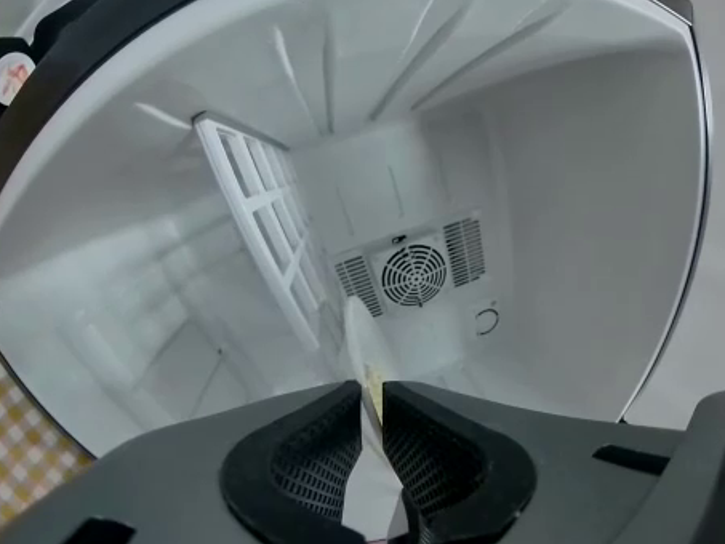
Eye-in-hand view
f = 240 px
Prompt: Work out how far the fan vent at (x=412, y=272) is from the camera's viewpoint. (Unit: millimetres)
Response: 280 millimetres

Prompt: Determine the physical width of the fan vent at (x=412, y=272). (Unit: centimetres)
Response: 8.2 centimetres

